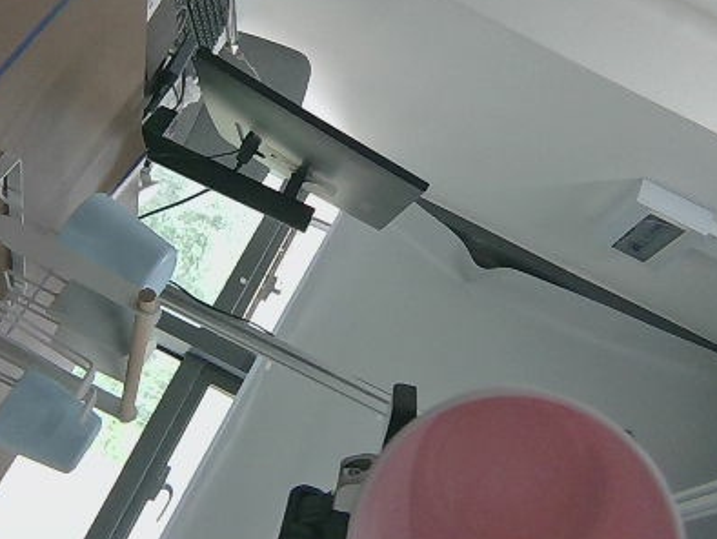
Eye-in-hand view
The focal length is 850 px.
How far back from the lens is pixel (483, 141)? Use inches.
106.9
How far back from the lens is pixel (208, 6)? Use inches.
52.9
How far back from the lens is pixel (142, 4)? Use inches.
32.2
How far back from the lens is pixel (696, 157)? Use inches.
95.1
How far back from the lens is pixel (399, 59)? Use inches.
100.4
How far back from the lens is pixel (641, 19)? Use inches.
95.0
